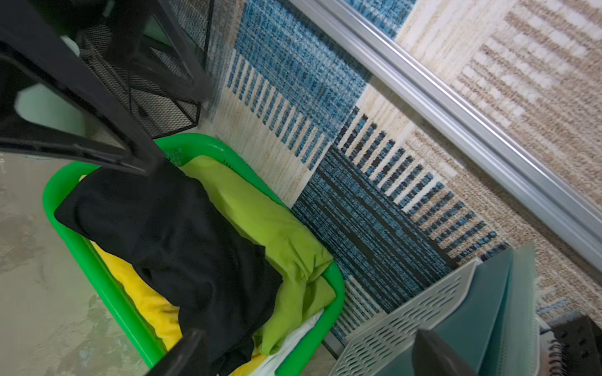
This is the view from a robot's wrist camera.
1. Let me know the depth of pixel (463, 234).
Roughly 32.1 cm
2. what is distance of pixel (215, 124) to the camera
Roughly 52.9 cm
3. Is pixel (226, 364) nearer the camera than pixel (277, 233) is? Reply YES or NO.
YES
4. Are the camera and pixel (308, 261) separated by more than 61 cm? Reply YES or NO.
NO
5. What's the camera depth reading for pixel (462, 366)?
Roughly 7.2 cm
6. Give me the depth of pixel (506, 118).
Roughly 25.7 cm
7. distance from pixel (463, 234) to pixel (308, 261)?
Roughly 20.5 cm
